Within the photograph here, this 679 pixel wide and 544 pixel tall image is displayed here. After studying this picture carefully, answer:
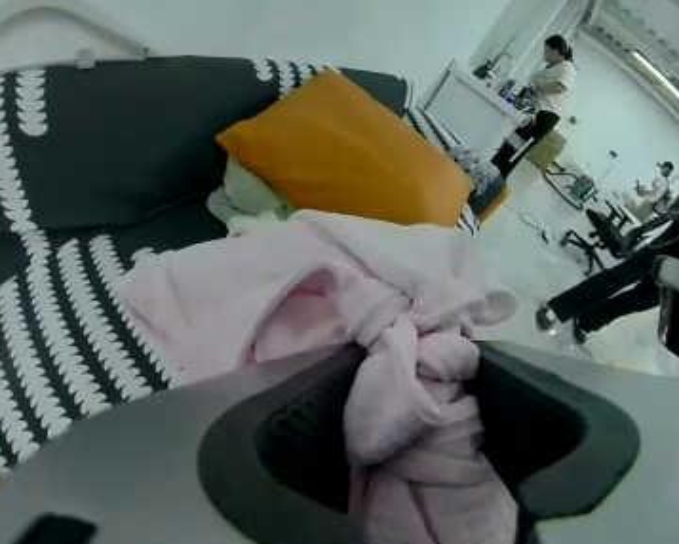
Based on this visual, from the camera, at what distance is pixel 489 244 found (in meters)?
1.77

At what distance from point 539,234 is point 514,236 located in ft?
1.58

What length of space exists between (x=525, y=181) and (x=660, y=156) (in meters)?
2.56

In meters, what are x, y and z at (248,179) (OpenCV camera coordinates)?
(-0.193, -0.182, 0.576)

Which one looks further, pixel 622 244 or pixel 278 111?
pixel 622 244

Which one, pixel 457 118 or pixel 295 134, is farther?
pixel 457 118

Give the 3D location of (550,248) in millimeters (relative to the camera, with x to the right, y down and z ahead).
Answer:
(1863, -138, 2122)

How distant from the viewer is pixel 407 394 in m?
0.10

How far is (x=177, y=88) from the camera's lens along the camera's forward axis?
0.45 m

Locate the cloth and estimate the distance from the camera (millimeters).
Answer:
[369,290], 113 millimeters

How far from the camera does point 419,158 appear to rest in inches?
22.79

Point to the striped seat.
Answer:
(50, 318)

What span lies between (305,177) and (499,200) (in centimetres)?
90.1

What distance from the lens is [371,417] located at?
0.10 meters

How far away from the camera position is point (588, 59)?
242.3 centimetres

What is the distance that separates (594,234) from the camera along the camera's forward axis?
6.863ft

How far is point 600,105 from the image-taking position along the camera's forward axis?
2.62 m

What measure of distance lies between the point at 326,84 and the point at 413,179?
320mm

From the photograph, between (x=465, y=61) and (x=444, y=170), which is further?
(x=465, y=61)
